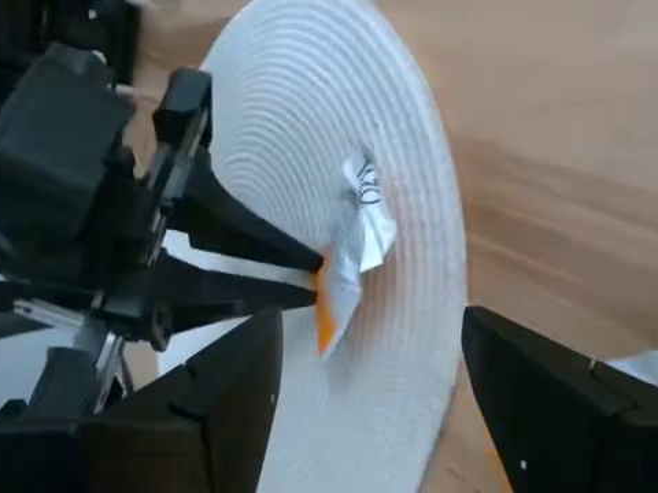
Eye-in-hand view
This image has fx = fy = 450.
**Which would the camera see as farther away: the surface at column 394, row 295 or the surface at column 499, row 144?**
the surface at column 394, row 295

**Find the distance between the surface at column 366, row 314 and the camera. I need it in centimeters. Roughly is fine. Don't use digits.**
nineteen centimetres

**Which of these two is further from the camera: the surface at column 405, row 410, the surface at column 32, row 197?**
the surface at column 405, row 410

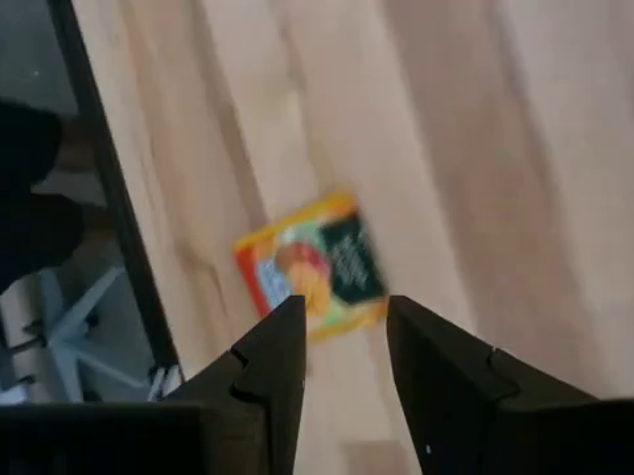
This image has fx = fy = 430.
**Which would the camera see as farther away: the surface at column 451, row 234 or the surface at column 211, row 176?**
the surface at column 211, row 176

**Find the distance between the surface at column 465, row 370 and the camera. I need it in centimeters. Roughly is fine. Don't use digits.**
seven centimetres

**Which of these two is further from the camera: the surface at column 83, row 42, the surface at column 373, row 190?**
the surface at column 83, row 42

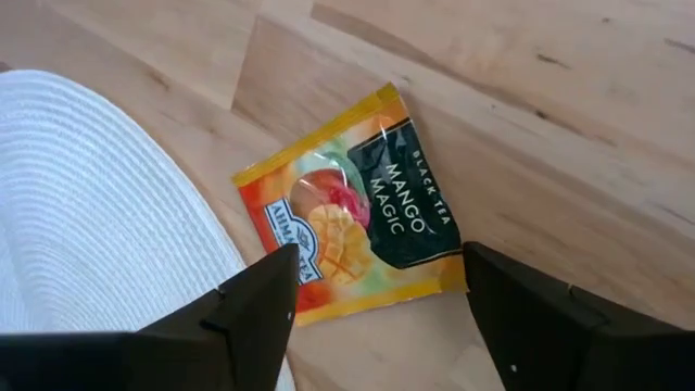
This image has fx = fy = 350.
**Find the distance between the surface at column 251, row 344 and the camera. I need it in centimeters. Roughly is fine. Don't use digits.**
seven centimetres

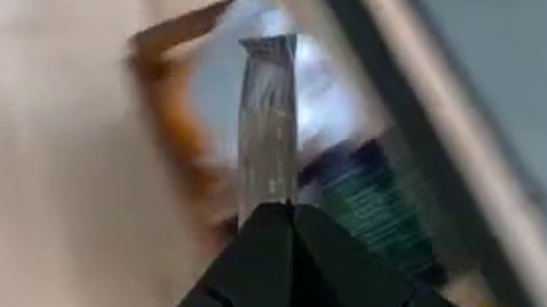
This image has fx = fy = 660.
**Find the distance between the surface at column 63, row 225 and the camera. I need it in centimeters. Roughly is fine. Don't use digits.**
thirty-one centimetres

